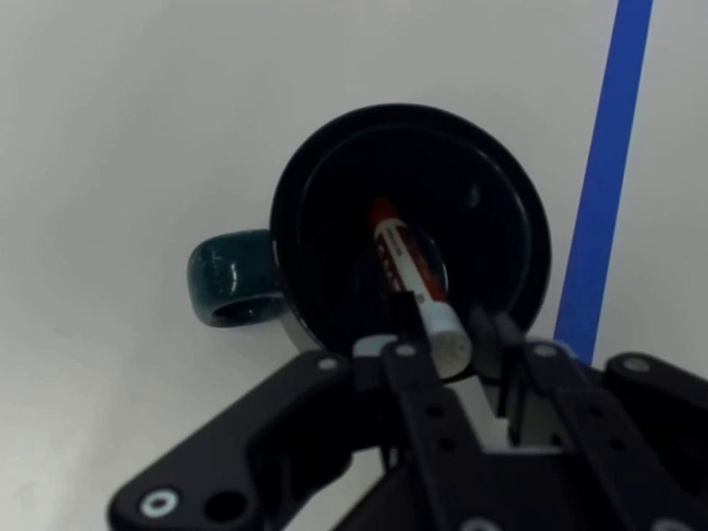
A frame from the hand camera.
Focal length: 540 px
Which one is closer up, the surface at <625, 50> or the marker at <414, 266>?
The marker at <414, 266> is closer.
Which one is closer up, the surface at <273, 115> or the surface at <428, 306>?
The surface at <428, 306> is closer.
Which one is closer up, the surface at <645, 286> or the surface at <30, 116>?
The surface at <30, 116> is closer.
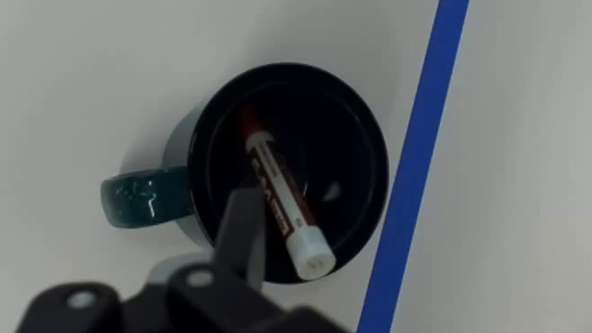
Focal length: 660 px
Which one is closer up, the surface at <412, 202> or the surface at <106, 241>?
The surface at <106, 241> is closer.
Which one is closer up, the surface at <294, 56> or the surface at <96, 321>?
The surface at <96, 321> is closer.
Which one is closer up, the marker at <284, 185> or the surface at <482, 174>?
The marker at <284, 185> is closer.
